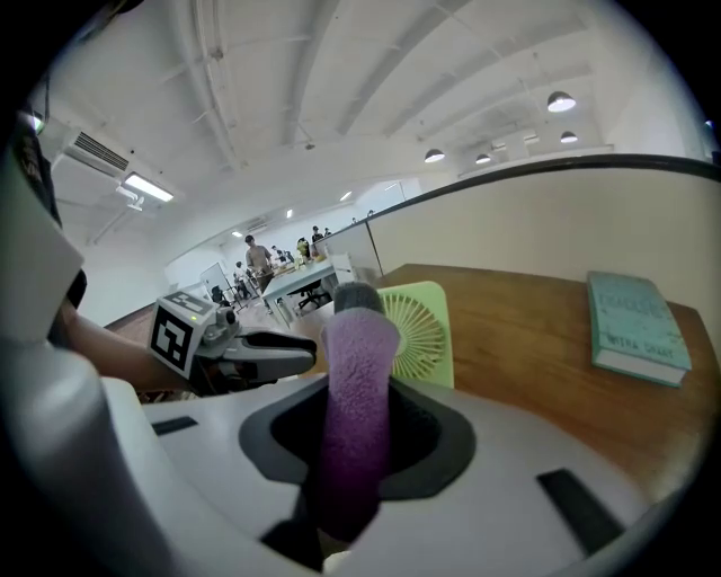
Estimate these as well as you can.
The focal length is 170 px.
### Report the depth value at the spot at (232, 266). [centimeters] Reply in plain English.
The spot at (232, 266) is at a depth of 428.3 centimeters.

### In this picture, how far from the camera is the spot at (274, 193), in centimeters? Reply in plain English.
In camera coordinates, the spot at (274, 193) has a depth of 328.7 centimeters.

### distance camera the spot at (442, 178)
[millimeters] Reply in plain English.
The depth of the spot at (442, 178) is 4719 millimeters.

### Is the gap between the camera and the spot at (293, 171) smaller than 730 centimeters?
yes

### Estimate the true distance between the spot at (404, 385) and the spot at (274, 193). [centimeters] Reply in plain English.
Measured point to point, the spot at (404, 385) and the spot at (274, 193) are 438.6 centimeters apart.

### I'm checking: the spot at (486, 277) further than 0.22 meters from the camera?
yes

